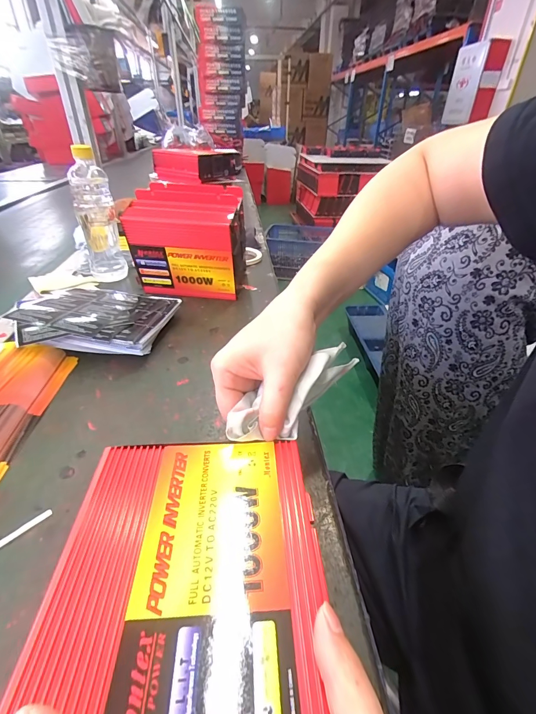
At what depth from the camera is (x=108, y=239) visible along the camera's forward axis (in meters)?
0.68

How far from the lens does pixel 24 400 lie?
35.5cm

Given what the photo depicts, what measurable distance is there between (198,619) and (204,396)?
246 millimetres

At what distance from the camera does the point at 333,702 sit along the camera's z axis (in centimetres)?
13.7

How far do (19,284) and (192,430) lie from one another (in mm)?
616

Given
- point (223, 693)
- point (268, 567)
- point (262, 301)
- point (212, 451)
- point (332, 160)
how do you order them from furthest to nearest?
point (332, 160) > point (262, 301) > point (212, 451) > point (268, 567) > point (223, 693)

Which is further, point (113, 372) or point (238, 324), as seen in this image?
point (238, 324)

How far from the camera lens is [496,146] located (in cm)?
25.0

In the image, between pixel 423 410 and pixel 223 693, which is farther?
pixel 423 410

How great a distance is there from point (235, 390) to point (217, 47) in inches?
91.00

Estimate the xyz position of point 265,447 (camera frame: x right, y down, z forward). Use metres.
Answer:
(-0.002, 0.067, 0.254)

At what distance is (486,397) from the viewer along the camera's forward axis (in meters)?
0.58

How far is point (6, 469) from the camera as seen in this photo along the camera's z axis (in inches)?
11.98

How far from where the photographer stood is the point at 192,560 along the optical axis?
190mm

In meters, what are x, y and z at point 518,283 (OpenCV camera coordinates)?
(0.345, -0.102, 0.473)

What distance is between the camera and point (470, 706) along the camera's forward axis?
23.3cm

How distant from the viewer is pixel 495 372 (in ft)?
1.81

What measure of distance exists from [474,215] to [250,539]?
320 millimetres

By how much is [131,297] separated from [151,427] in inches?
10.58

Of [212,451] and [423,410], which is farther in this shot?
[423,410]

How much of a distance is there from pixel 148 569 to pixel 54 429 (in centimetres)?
22.6

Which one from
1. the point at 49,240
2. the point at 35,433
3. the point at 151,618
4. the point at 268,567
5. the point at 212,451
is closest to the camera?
the point at 151,618

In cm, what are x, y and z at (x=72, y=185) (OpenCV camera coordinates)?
(-31.1, -27.3, 54.4)
